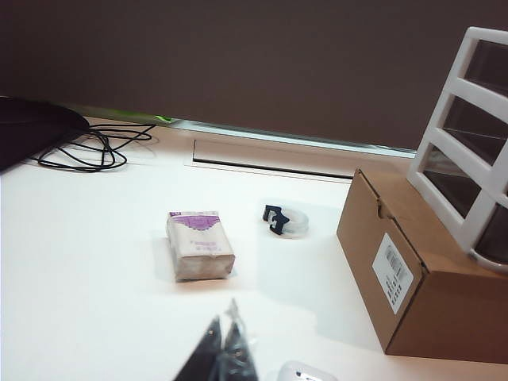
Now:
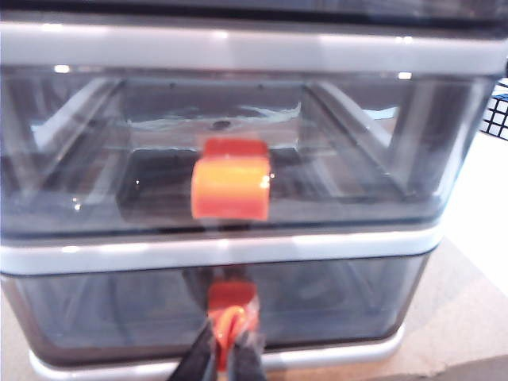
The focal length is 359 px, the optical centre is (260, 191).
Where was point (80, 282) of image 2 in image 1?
out of view
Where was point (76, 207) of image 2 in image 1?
out of view
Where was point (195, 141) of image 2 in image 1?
out of view
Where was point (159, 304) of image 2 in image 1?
out of view
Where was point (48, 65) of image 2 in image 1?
out of view
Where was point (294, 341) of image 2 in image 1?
out of view
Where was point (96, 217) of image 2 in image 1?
out of view
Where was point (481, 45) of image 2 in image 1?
out of view
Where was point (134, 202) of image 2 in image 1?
out of view
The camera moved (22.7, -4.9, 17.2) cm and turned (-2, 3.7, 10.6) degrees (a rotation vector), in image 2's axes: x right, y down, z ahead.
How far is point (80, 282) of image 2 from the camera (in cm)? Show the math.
Match in image 1: out of view, so can't triangulate
Depth ≈ 10.2 cm
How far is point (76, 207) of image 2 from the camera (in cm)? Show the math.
Match in image 1: out of view, so can't triangulate
Depth ≈ 8.8 cm
